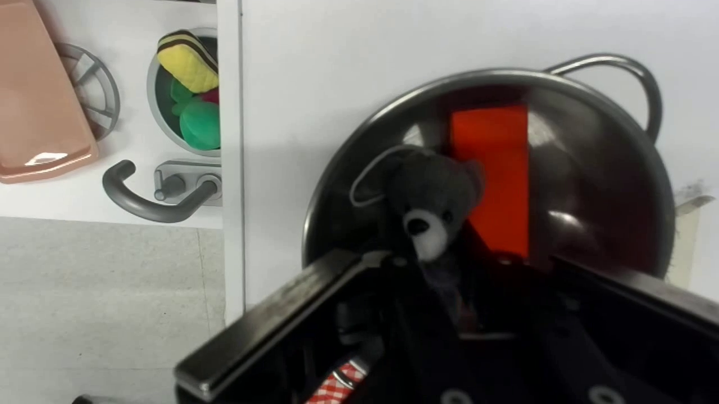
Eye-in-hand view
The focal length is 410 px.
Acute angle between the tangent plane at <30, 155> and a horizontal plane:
7°
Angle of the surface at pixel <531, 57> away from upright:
90°
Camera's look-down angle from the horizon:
75°
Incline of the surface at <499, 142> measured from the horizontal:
1°
